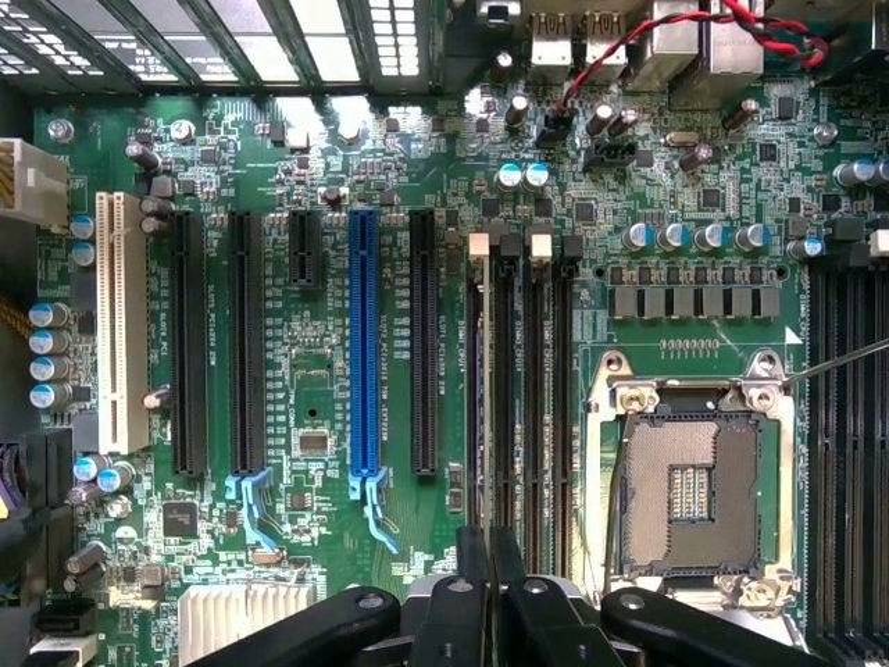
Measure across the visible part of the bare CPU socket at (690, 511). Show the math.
True size: about 5.7 cm
Edges: (690, 414), (690, 573)
Size in the image = 573 - 414 = 159 px
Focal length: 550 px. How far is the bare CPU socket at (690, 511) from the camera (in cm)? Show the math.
Distance = focal length * true size / size in the image = 550 * 5.7 / 159 = 19.7 cm
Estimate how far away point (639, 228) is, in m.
0.188
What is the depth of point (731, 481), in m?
0.196
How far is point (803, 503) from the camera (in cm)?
19.8
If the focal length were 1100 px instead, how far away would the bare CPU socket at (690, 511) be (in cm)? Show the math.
Distance = focal length * true size / size in the image = 1100 * 5.7 / 159 = 39.4 cm
